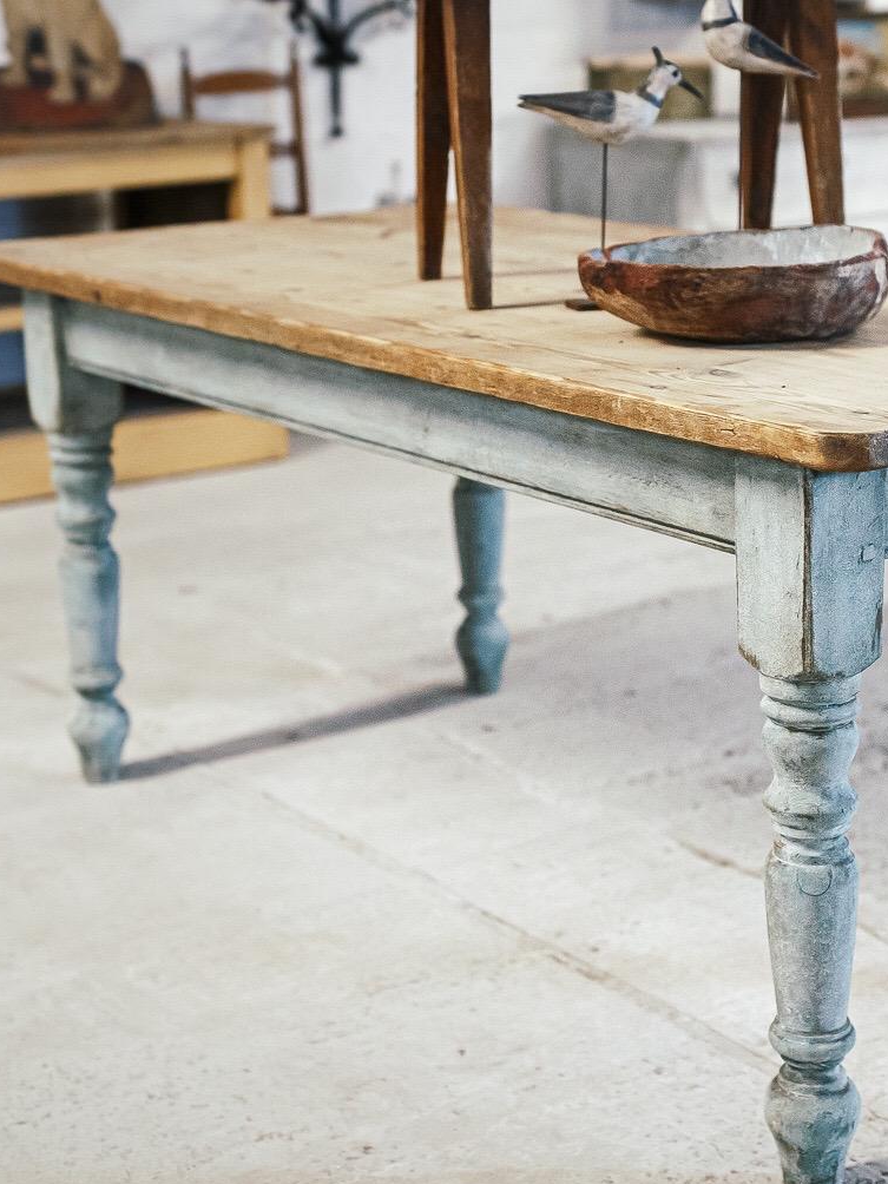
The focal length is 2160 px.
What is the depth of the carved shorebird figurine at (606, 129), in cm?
235.2
